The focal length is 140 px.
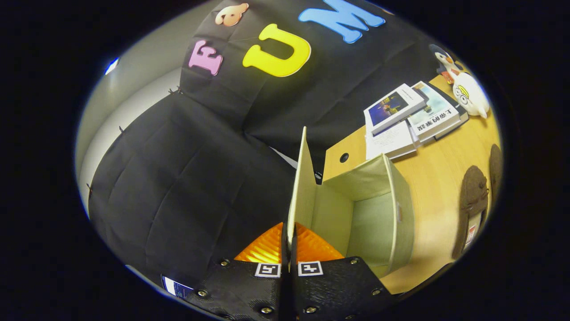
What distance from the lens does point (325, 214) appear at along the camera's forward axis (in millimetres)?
326

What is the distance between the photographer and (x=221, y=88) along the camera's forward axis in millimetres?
599

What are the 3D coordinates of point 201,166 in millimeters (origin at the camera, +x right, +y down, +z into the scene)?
(-426, 23, 609)

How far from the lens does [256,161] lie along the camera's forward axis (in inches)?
31.58

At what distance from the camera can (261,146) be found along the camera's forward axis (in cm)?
85.0

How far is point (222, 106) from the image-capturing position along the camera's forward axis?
68.6 cm

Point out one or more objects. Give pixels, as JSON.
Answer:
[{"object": "plush penguin", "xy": [465, 87]}]

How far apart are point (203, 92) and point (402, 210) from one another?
1003mm

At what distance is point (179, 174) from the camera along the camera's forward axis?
51.8cm

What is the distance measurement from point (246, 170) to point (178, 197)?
39.8 centimetres

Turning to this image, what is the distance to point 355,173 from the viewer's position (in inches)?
12.37

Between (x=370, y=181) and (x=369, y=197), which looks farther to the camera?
(x=369, y=197)

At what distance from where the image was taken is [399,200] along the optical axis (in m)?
0.191

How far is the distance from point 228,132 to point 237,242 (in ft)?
2.224

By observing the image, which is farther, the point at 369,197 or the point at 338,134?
the point at 338,134

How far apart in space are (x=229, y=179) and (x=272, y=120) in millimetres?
418

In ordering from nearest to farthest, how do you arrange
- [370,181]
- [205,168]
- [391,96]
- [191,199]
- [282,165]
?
1. [370,181]
2. [391,96]
3. [191,199]
4. [205,168]
5. [282,165]

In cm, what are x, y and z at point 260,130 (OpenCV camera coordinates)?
(-16.4, -20.5, 78.8)
